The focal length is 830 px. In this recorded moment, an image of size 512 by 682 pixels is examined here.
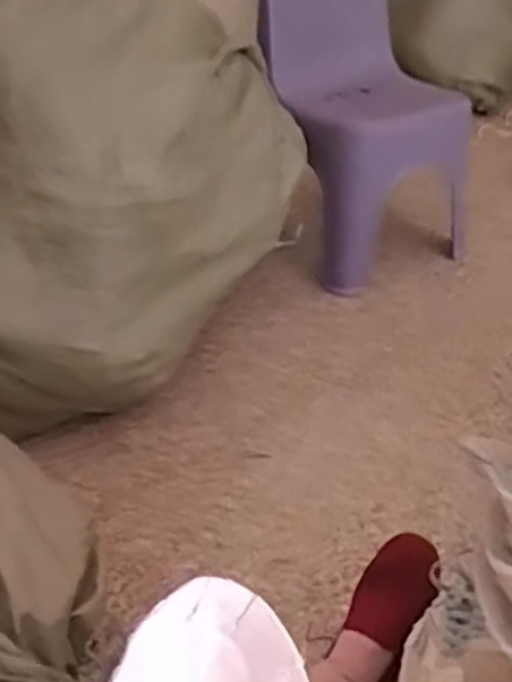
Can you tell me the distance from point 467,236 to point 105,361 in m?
0.81

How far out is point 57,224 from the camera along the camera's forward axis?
107.5cm

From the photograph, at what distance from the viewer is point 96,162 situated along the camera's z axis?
1067 millimetres

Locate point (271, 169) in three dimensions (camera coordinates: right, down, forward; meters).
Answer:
(0.024, -0.269, 1.339)

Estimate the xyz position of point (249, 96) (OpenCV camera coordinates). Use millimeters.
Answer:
(-9, -361, 1270)

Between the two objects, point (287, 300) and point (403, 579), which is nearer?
point (403, 579)

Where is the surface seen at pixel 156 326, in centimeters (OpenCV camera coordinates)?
(-14.5, -2.1, 122.6)

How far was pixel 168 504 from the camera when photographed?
120.1 cm

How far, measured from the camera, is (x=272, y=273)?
162.0 centimetres

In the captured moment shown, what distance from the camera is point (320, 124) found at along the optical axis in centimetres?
146.9

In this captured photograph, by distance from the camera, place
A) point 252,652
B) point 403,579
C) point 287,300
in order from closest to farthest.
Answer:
point 252,652
point 403,579
point 287,300

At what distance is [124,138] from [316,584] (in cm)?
61.7

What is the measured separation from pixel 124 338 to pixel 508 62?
1575 millimetres

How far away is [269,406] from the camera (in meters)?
1.29

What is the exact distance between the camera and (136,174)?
1.08 m

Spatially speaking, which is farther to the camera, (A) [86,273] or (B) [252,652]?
(A) [86,273]

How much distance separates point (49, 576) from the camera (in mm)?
778

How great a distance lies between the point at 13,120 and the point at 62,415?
1.377 feet

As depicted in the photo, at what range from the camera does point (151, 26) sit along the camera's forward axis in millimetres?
1188

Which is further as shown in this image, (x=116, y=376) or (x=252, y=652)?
(x=116, y=376)

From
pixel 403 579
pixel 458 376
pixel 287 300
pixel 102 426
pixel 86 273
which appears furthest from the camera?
pixel 287 300

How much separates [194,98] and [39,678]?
29.36 inches

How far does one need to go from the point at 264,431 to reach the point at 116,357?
0.24m
